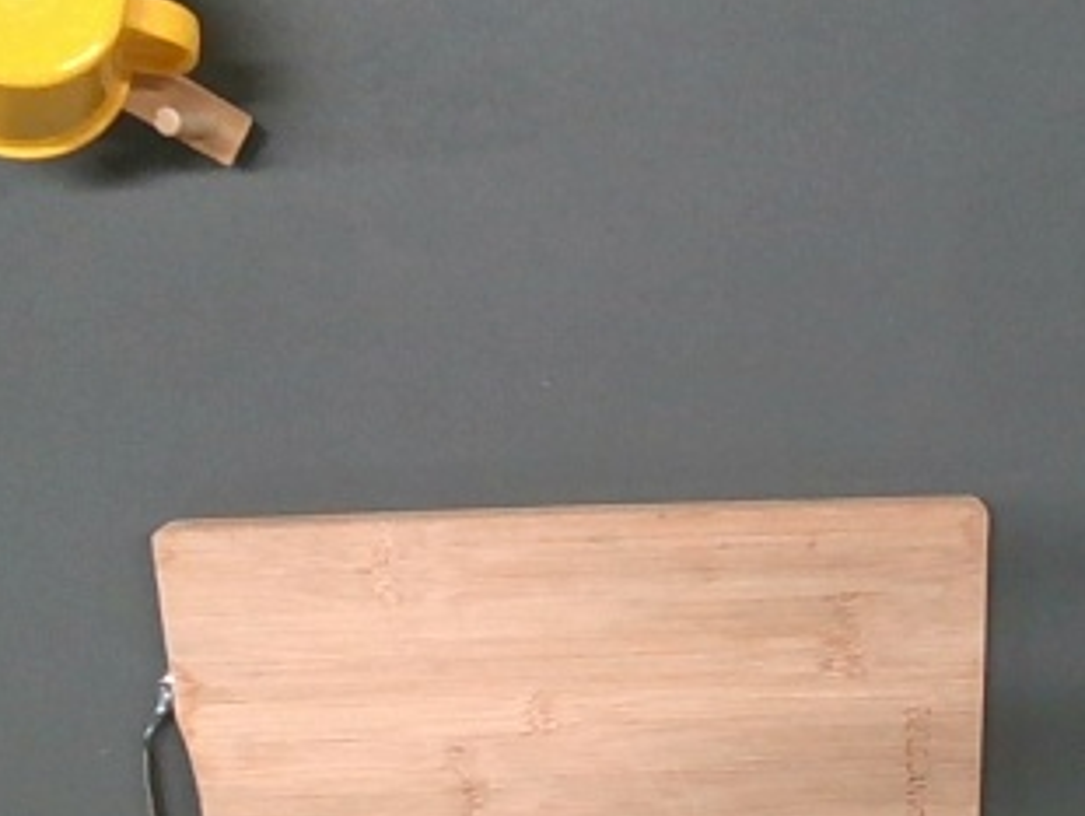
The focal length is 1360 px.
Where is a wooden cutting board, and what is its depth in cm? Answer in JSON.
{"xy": [593, 772], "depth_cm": 56.4}
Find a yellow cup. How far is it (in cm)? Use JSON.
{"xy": [15, 29], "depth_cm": 39.8}
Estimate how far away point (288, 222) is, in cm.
51.6
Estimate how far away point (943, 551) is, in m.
0.537
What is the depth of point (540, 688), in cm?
55.4
